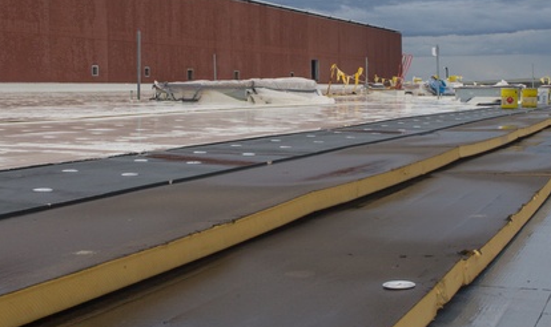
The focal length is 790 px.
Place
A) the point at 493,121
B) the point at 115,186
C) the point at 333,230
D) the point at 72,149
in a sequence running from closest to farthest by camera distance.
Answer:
the point at 333,230 → the point at 115,186 → the point at 72,149 → the point at 493,121

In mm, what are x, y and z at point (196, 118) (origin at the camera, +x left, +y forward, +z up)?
(1681, 17243, 960)

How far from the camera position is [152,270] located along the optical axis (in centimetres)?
329

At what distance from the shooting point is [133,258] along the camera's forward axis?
10.3 feet

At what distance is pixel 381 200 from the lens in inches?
216

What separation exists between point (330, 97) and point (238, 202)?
1308 inches

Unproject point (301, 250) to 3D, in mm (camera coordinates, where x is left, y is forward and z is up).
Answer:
(-132, 3874, -429)

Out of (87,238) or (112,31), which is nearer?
(87,238)

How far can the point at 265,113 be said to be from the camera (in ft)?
68.7

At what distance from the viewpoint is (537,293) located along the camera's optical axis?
3.48m

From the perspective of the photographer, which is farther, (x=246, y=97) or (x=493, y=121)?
(x=246, y=97)

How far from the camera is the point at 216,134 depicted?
11704 millimetres

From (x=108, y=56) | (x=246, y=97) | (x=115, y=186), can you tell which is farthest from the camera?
(x=108, y=56)

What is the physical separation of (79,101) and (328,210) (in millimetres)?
25933

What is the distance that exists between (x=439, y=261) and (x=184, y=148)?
5505mm

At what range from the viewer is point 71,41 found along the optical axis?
38752 millimetres

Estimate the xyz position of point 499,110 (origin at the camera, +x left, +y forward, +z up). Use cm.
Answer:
(-613, 2109, 143)

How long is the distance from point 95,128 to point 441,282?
1066 centimetres

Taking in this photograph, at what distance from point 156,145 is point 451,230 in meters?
5.86

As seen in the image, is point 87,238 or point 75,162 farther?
point 75,162

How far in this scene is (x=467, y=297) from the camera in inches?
135

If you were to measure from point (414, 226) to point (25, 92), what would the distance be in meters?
33.4

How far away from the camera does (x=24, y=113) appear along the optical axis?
18721mm
